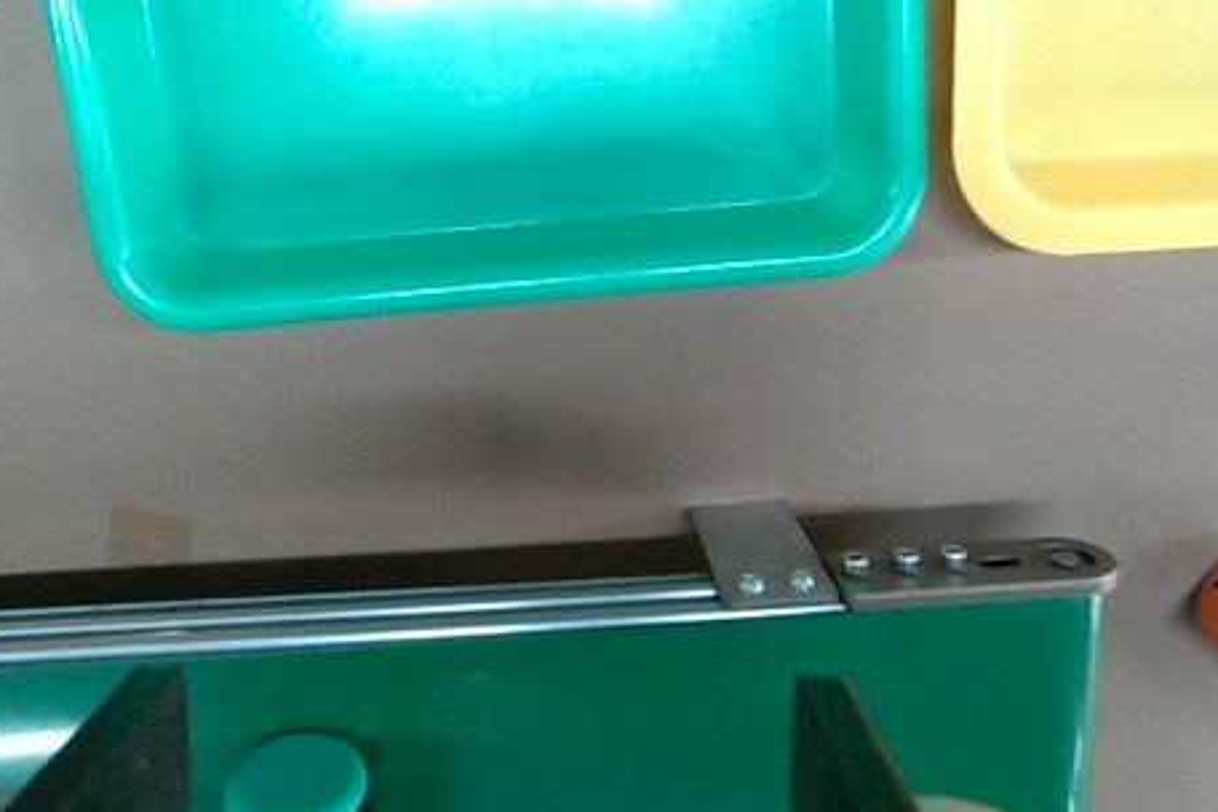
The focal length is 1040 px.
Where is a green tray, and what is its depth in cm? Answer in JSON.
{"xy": [647, 78], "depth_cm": 32.3}
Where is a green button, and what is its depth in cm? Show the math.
Position in the image: (297, 789)
Opposite edges: (225, 790), (364, 790)
Apparent size = 364 - 225 = 139 px
Real size ≈ 4.1 cm
Depth = focal length · real size / apparent size = 1040 · 4.1 / 139 = 30.7 cm
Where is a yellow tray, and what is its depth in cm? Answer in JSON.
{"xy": [1187, 52], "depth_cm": 32.0}
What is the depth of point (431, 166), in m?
0.330
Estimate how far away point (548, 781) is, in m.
0.308
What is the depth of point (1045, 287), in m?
0.340
